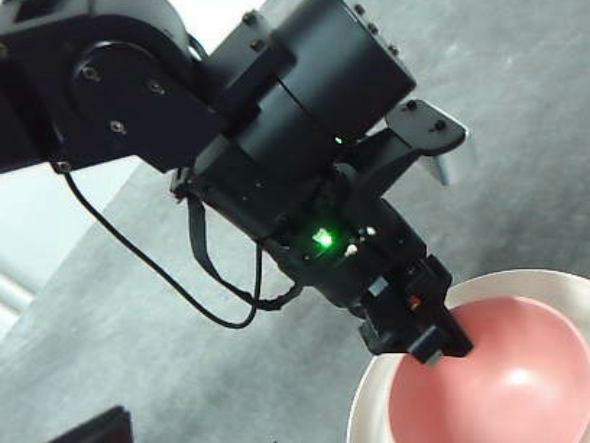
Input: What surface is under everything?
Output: It is a mottled grey surface.
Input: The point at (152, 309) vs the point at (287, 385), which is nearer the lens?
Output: point at (287, 385)
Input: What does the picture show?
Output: A black robotic arm with a lit indicator reaches its gripper over a pink bowl with a white rim around it.
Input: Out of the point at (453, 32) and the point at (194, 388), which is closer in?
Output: point at (194, 388)
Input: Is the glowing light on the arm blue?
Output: No, the glowing light on the arm is green.
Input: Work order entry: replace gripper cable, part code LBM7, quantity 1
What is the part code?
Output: The part code is LBM7.
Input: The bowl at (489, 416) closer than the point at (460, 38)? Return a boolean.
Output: True
